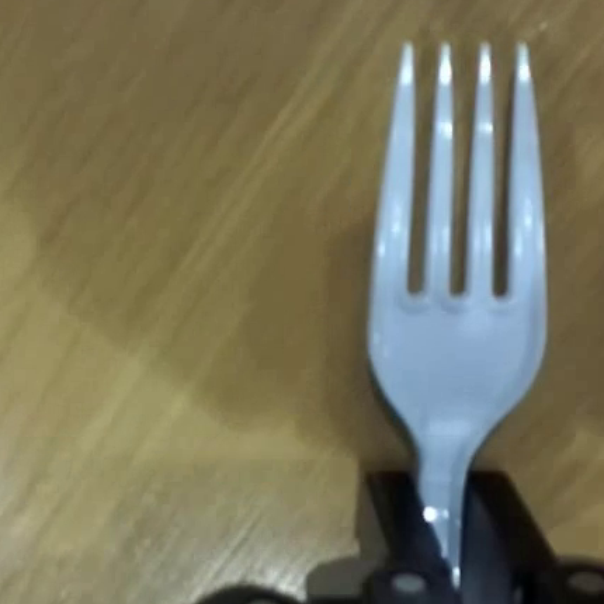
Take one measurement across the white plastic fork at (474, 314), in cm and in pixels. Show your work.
True size ≈ 2.7 cm
Endpoints: (370, 314), (545, 314)
Apparent size = 545 - 370 = 175 px
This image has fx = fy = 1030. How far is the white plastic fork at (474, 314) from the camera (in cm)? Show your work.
Distance = focal length * true size / apparent size = 1030 * 2.7 / 175 = 15.9 cm
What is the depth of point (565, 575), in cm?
13.0
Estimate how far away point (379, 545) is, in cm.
14.8
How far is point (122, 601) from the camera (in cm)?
18.7
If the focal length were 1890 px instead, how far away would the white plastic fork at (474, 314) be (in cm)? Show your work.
Distance = focal length * true size / apparent size = 1890 * 2.7 / 175 = 29.2 cm
